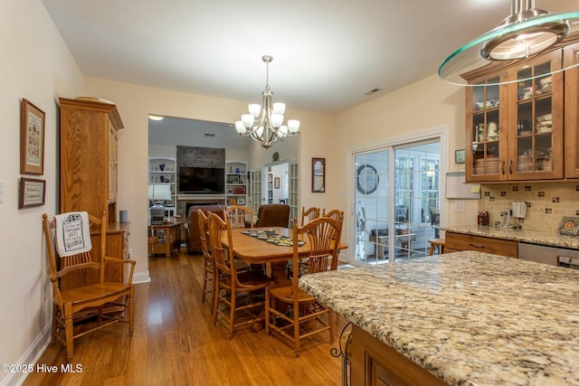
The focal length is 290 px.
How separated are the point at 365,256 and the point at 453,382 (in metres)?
4.33

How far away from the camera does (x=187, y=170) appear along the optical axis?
8.51m

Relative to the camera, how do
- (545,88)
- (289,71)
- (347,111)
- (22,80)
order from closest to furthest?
(22,80), (545,88), (289,71), (347,111)

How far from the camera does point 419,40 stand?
266 cm

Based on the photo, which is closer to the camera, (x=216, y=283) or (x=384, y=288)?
(x=384, y=288)

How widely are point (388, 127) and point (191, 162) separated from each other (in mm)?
6262

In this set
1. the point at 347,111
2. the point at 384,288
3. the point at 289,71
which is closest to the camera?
the point at 384,288

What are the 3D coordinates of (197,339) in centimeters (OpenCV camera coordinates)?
(-76, 121, 235)

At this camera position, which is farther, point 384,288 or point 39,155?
point 39,155

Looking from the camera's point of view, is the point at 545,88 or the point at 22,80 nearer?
the point at 22,80

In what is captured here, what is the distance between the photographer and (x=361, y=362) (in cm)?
85

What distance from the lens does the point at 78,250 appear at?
7.73 feet

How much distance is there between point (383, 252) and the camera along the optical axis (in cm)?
431

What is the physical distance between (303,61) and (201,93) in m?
1.74

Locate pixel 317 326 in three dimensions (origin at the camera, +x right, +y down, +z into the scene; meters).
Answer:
(0.25, 1.21, 2.58)

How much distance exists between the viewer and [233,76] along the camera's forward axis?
3475 mm

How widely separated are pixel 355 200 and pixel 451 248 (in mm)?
2237

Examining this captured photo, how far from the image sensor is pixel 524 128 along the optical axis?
2389 millimetres

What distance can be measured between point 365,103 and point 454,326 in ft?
13.9

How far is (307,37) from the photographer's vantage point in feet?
8.57

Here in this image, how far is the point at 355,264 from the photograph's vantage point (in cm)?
472

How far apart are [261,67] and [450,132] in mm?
2276

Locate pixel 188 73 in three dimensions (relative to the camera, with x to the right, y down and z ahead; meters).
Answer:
(-1.21, -1.43, 3.41)
